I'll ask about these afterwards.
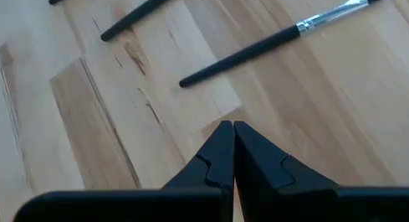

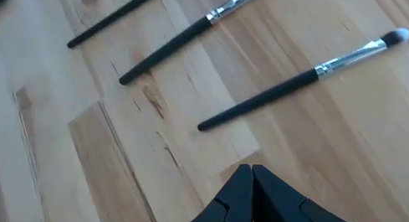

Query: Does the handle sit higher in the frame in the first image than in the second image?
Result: Yes.
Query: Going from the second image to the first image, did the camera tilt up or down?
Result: Down.
